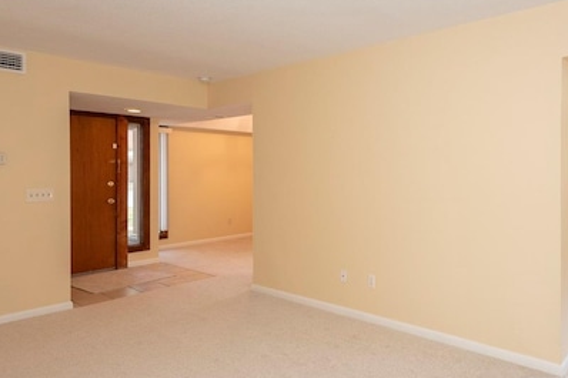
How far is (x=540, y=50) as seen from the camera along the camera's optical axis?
2853mm

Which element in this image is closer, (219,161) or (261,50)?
(261,50)

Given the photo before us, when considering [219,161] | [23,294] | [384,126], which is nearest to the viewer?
[384,126]

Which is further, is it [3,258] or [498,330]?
[3,258]

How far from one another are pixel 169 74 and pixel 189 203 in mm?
3635

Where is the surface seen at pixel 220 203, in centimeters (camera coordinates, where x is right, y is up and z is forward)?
(-126, -30, 914)

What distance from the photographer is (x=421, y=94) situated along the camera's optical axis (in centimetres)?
355

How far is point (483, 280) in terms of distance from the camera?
320cm

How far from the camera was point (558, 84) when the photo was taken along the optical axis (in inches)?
109

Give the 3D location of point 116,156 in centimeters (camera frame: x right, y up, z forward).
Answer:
(-241, 48, 671)

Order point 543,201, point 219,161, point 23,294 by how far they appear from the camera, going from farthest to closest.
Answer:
point 219,161 > point 23,294 > point 543,201

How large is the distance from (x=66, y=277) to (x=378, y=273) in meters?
3.25

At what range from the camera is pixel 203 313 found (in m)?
4.45

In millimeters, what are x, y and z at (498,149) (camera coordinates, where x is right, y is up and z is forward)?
(1594, 295, 3095)

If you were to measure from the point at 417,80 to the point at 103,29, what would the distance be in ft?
8.44

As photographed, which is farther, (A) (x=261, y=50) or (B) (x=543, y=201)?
(A) (x=261, y=50)

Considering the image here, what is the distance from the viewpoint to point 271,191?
5006mm

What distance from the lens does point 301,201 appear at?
4.66 meters

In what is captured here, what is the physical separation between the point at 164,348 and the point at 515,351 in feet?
8.77

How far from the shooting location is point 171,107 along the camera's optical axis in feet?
19.1

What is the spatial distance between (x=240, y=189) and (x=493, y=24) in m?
6.91

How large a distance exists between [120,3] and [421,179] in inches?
101

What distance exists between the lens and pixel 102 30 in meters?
3.71
